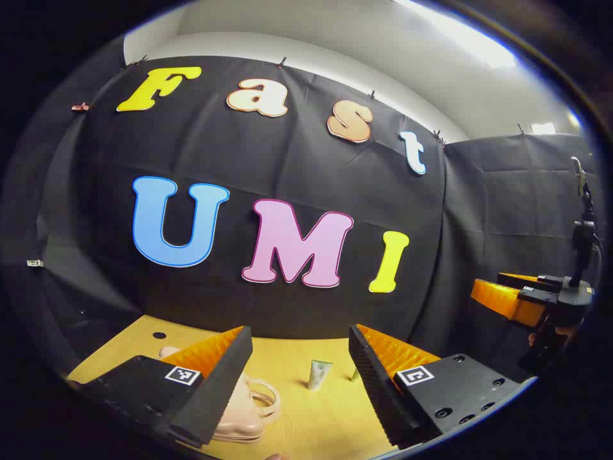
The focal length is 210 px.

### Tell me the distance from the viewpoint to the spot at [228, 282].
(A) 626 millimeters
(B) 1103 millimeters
A

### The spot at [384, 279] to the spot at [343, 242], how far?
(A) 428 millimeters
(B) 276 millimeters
B

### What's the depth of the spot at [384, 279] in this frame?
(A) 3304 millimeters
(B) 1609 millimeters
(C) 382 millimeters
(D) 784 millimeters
D

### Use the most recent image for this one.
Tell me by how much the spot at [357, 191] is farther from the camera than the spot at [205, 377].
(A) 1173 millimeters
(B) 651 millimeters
B

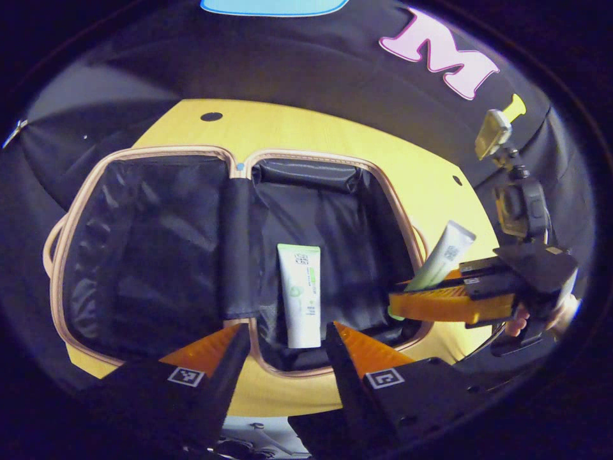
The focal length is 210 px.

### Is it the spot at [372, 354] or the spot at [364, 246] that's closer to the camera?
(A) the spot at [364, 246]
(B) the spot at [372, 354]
B

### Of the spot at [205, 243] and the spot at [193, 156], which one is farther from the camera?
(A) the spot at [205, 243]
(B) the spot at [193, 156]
B

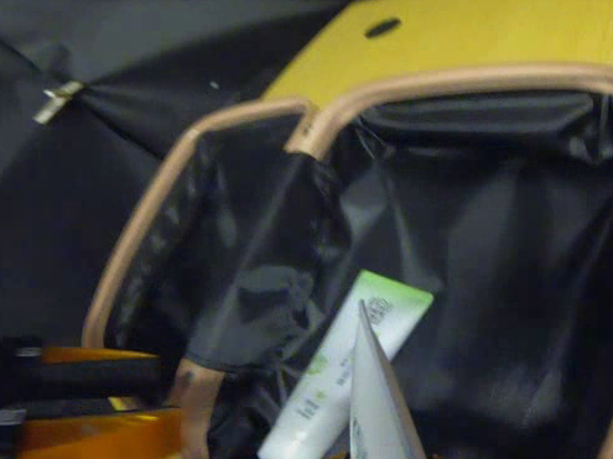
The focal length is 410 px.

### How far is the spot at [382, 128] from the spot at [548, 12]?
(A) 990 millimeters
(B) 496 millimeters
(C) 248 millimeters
C

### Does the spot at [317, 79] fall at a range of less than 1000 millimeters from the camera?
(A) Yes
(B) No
A

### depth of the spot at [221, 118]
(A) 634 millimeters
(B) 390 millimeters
B

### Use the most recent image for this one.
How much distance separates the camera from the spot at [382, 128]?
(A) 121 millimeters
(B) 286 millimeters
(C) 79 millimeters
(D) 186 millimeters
B

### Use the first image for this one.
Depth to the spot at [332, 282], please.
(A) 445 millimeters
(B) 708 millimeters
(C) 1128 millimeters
B

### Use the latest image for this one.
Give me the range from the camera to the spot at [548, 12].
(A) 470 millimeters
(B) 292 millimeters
B

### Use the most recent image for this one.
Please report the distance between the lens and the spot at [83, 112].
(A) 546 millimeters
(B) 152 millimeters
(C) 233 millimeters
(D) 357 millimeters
A

